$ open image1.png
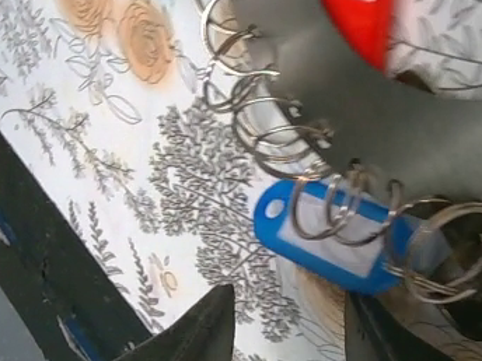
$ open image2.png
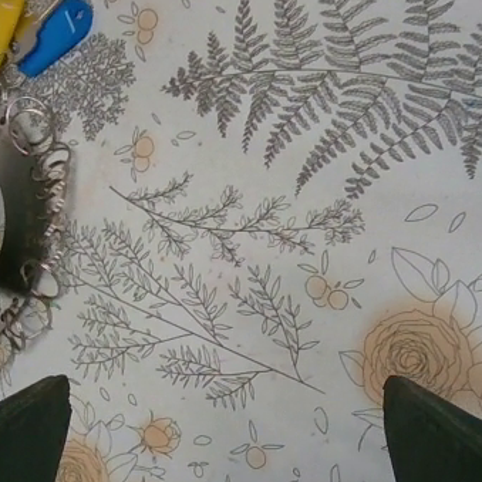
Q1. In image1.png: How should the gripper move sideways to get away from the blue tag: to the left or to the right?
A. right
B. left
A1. B

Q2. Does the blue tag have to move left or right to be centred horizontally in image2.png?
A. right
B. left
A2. A

